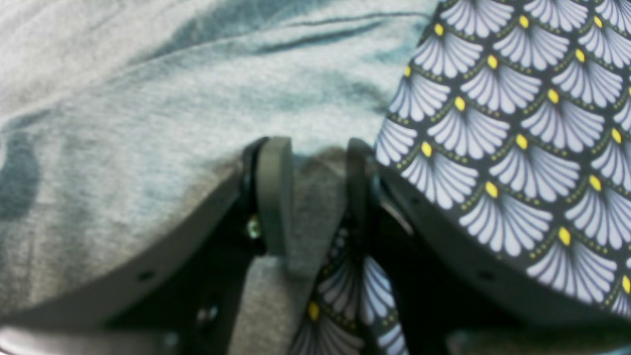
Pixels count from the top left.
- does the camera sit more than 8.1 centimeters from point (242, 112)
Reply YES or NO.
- YES
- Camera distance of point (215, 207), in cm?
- Around 8.0 centimeters.
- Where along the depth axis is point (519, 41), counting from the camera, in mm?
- Maybe 130 millimeters.
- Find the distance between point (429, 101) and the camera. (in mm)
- It's about 127 millimeters away.
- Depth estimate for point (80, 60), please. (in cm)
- It's roughly 14.0 centimeters from the lens.
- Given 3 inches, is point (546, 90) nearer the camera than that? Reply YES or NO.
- NO
